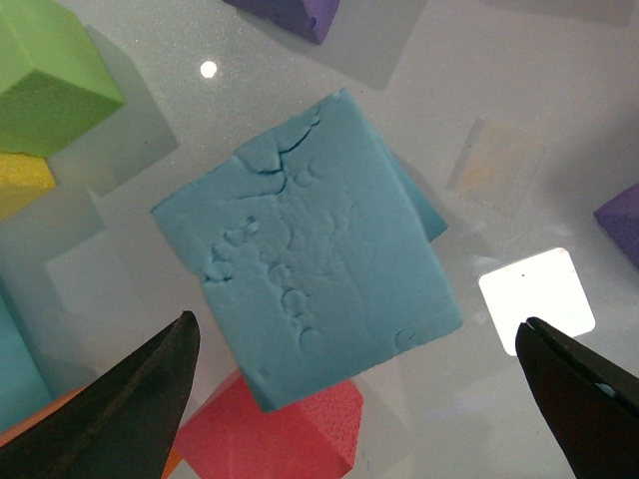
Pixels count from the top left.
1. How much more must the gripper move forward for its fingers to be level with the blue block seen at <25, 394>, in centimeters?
8.5 cm.
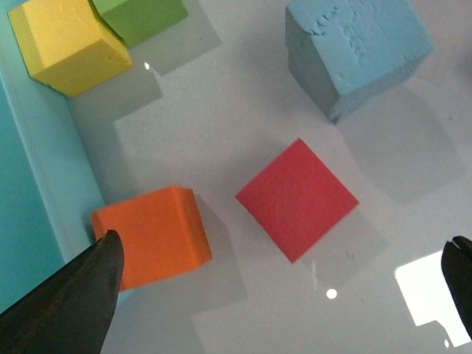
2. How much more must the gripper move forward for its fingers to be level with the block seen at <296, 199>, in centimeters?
13.8 cm.
